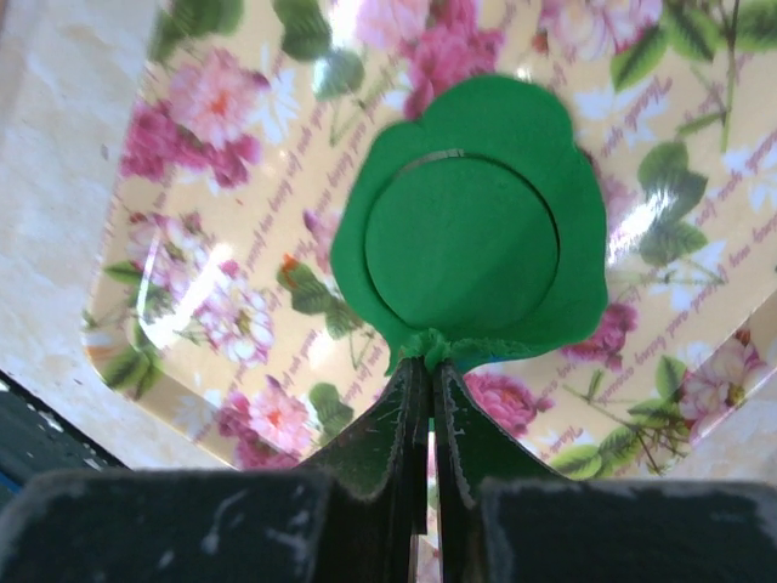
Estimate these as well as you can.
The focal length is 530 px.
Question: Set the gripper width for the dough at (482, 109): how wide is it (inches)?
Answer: about 3.7 inches

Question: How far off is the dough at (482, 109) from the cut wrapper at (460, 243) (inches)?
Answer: about 1.6 inches

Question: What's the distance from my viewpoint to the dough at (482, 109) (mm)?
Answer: about 153 millimetres

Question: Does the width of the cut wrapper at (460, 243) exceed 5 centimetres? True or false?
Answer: true

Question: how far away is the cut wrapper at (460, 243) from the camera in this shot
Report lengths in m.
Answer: about 0.166 metres

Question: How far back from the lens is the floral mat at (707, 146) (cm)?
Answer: about 14.7 centimetres

